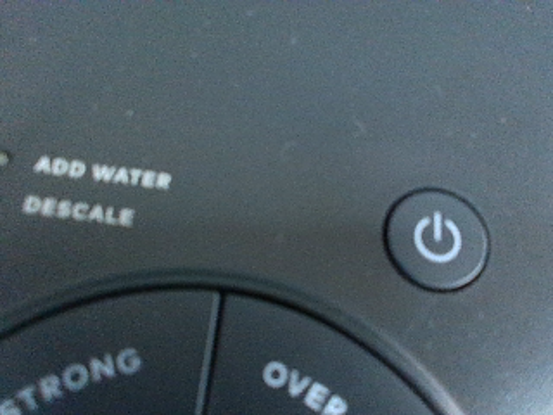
The z-distance from the camera to the point at <498, 75> is 7.0 cm.
Along the camera's viewing axis, the point at <360, 144> is 6.4 cm out.
Between the point at <517, 153> and the point at <360, 144>, the distance is 2.0 cm.
The distance from the camera to the point at <277, 35> is 6.8 cm.
Measured from the camera, the point at <163, 163> is 6.1 cm away.
As the crow flies, the point at <498, 75> to the point at <19, 161> is 6.0 cm.
The point at <517, 153> sits 6.6 cm from the camera.
Between the point at <277, 170> and the point at <277, 35>, the distance is 1.9 cm.
